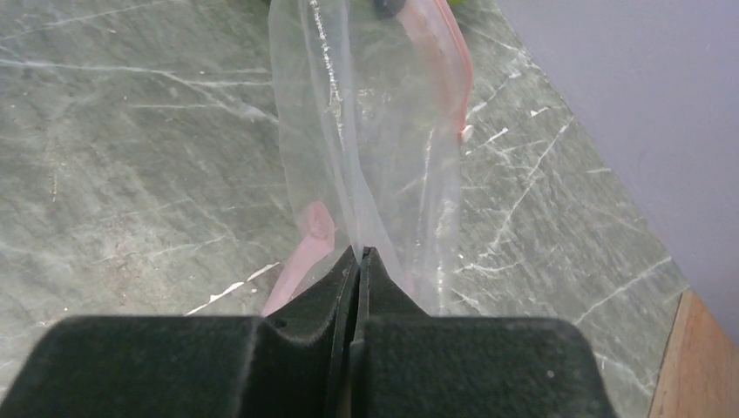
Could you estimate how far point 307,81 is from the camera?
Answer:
Somewhere near 34.5cm.
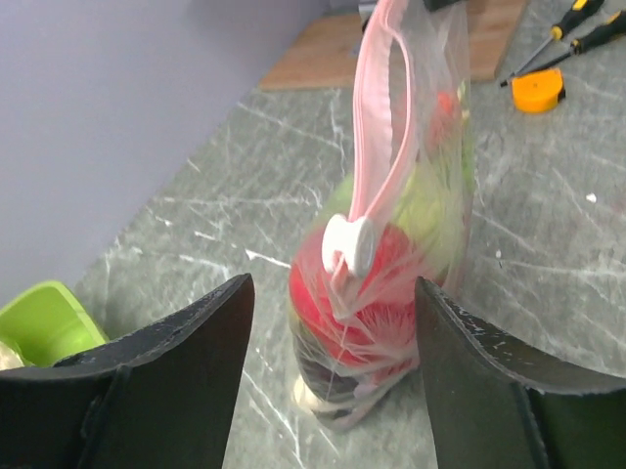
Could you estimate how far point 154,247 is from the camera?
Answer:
Somewhere near 64.3cm.
